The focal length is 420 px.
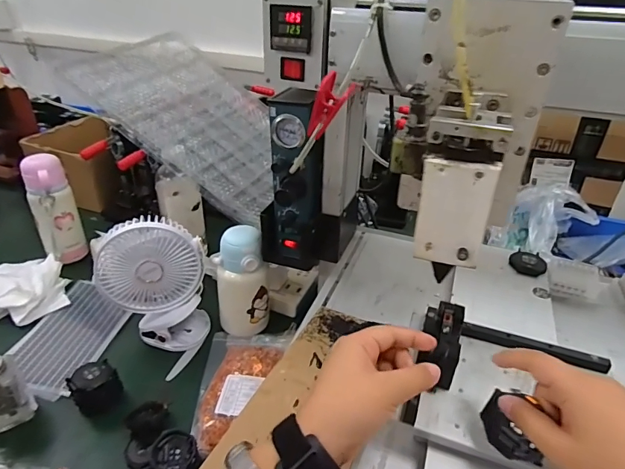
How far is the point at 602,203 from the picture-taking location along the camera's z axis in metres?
0.872

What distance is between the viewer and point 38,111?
126.4 cm

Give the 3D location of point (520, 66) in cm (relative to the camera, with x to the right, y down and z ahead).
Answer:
(17.4, -14.0, 34.9)

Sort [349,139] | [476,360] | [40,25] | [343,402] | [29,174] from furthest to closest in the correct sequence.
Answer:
[40,25]
[29,174]
[349,139]
[476,360]
[343,402]

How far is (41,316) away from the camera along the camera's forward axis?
712 mm

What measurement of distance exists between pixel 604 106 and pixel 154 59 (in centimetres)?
86.7

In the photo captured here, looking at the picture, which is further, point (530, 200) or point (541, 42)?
point (530, 200)

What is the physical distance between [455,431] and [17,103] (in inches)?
52.05

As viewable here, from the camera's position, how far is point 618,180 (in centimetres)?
83.9

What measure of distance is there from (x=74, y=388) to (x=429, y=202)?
1.632 ft

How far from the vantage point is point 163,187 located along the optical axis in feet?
2.606

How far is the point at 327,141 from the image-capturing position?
54.7cm

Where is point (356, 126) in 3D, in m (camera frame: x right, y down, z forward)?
(0.061, -0.149, 0.579)

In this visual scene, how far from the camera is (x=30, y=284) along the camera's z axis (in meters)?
0.729

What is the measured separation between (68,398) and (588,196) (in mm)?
1009

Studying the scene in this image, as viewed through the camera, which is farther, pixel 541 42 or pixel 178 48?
pixel 178 48

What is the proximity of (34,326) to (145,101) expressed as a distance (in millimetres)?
417

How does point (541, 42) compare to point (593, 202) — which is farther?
point (593, 202)

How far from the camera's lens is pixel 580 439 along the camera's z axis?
273 mm

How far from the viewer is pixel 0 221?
3.554ft

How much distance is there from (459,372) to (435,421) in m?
0.068

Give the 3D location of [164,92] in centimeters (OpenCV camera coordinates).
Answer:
(-27.7, -26.4, 78.2)

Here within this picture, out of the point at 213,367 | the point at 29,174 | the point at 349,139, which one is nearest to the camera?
the point at 349,139
